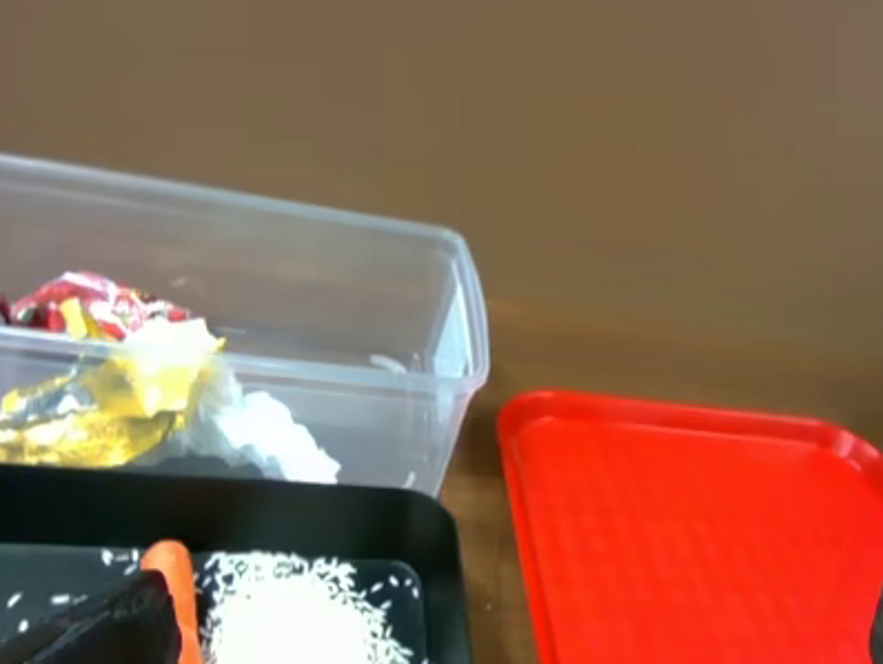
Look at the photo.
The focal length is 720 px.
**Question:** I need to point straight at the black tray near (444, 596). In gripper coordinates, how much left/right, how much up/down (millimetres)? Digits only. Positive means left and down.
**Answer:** [39, 173]

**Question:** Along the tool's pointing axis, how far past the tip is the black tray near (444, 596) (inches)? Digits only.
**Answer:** 7

